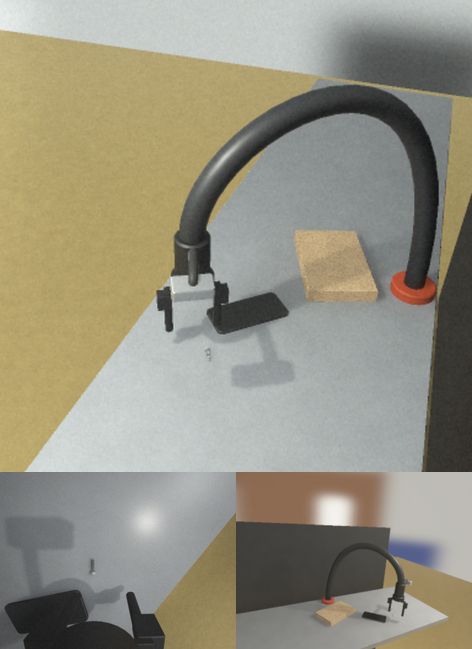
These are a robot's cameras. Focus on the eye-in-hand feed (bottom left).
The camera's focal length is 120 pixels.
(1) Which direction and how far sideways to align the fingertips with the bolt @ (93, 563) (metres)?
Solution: left: 0.020 m
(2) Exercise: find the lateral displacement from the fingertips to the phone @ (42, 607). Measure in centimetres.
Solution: left: 12.0 cm
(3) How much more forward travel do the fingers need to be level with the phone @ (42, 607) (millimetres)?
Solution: 34 mm
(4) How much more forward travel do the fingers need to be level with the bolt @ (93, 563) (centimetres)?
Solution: 3.1 cm
